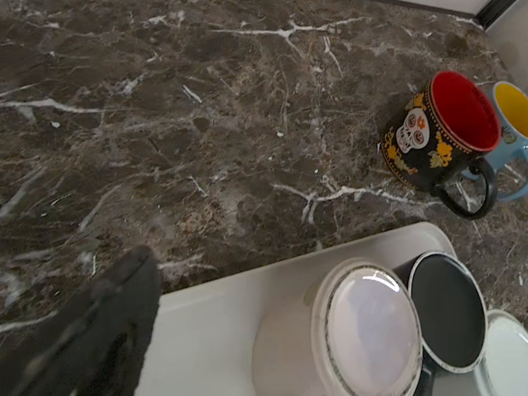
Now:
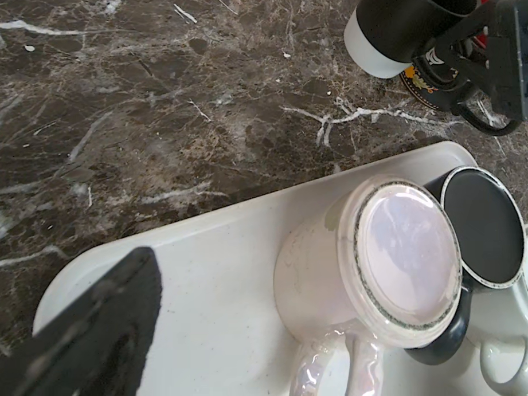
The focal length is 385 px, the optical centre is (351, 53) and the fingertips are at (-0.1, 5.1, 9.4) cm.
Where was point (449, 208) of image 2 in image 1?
[414, 293]
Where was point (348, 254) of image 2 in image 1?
[320, 332]
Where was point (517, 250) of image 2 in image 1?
[477, 336]
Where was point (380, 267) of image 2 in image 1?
[347, 348]
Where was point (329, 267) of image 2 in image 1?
[302, 344]
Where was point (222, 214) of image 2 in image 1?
[210, 287]
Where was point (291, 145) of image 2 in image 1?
[278, 222]
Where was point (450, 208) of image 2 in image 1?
[415, 293]
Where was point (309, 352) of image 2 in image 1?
out of view
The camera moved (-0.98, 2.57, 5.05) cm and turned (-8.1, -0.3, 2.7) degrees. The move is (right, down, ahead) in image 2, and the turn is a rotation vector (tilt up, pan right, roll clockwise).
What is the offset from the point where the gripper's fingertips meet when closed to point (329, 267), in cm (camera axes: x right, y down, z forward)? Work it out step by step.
Same point in image 1: (302, 344)
Lens distortion: small
Without the rotation = (302, 344) rotated by (8.1, 0.3, -2.7) degrees = (320, 268)
Disparity in x = 320 - 329 = -9 px, too small to triangulate
Estimated depth ≈ 21.3 cm
Right of the camera ≈ -1.2 cm
Down from the camera ≈ 11.1 cm
From the fingertips = (right, down, depth) - fingertips = (-1.2, 11.1, 21.3) - (-0.1, 5.1, 9.4) = (-1.1, 6.0, 11.9) cm
Would the fingertips close on that exact spot? no
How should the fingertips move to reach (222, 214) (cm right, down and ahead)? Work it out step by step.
Same point in image 1: (210, 287)
Lens distortion: small
Without the rotation = (210, 287) rotated by (8.1, 0.3, -2.7) degrees = (231, 223)
Disparity in x = 231 - 222 = 9 px, too small to triangulate
Estimated depth ≈ 28.2 cm
Right of the camera ≈ -9.5 cm
Down from the camera ≈ 11.0 cm
From the fingertips = (right, down, depth) - fingertips = (-9.5, 11.0, 28.2) - (-0.1, 5.1, 9.4) = (-9.4, 5.9, 18.8) cm
Would the fingertips close on that exact spot? no
